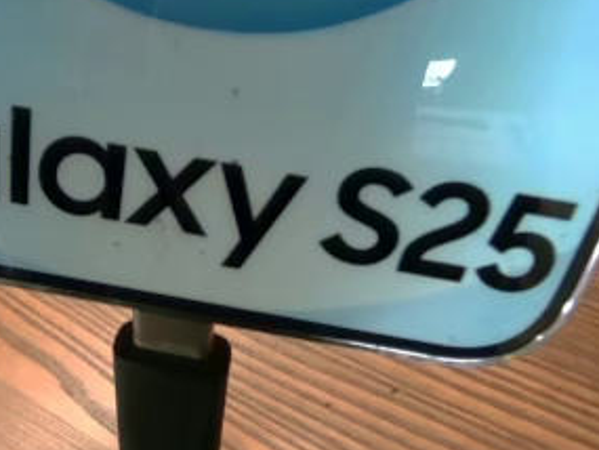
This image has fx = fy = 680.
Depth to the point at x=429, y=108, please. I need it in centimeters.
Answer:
5.5 cm
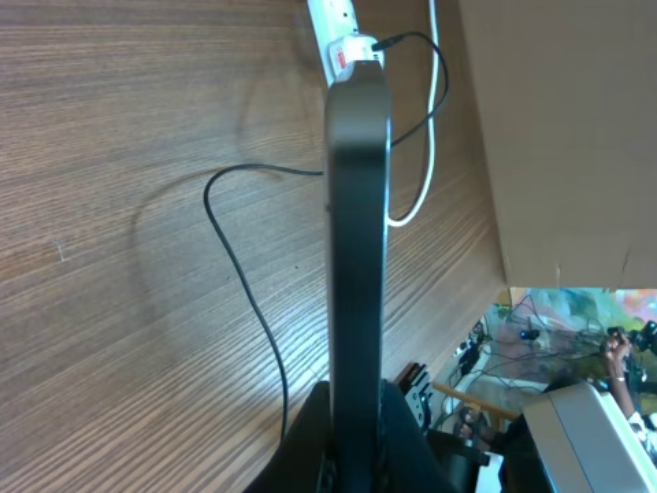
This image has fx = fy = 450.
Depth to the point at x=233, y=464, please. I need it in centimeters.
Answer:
43.7 cm
